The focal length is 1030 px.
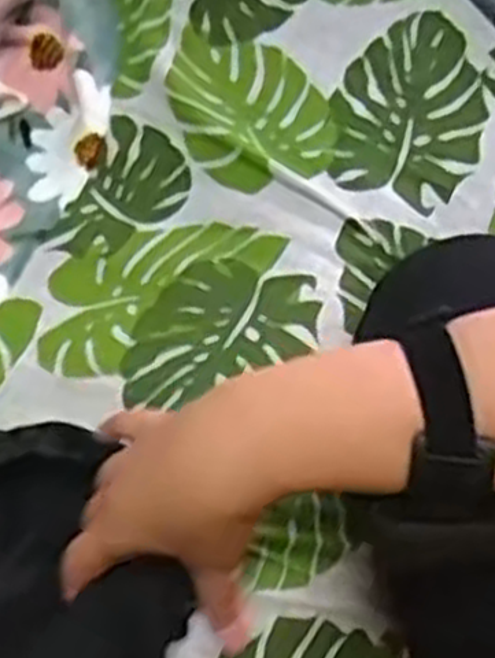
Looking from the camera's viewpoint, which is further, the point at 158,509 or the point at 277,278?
the point at 277,278

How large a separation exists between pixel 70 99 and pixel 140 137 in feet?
0.212

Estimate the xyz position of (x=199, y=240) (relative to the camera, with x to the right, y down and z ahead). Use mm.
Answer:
(-32, -58, 695)

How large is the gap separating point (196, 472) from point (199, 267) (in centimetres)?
26.0

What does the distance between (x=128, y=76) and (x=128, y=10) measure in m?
0.057

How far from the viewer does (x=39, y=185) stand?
740 mm

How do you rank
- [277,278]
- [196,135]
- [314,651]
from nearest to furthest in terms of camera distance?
[314,651], [277,278], [196,135]

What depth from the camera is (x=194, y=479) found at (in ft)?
1.460

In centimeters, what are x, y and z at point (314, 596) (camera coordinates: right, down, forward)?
(3.9, 15.5, 58.0)

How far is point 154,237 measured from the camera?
70.7 centimetres

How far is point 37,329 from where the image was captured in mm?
678

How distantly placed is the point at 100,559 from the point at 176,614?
58 mm

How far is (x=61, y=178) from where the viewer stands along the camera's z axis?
73.9 cm

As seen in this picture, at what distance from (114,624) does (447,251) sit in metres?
0.293

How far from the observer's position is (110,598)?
52.8 cm

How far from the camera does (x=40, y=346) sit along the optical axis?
668 mm

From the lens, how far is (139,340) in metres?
0.658

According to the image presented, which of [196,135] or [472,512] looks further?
[196,135]

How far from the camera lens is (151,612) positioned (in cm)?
53.1

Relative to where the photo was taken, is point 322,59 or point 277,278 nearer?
point 277,278

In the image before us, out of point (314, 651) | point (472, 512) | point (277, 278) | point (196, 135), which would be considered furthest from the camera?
point (196, 135)

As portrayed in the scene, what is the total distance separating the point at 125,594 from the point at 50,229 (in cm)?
28.8

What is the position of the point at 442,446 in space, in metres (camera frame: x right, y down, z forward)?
(0.080, 0.048, 0.416)
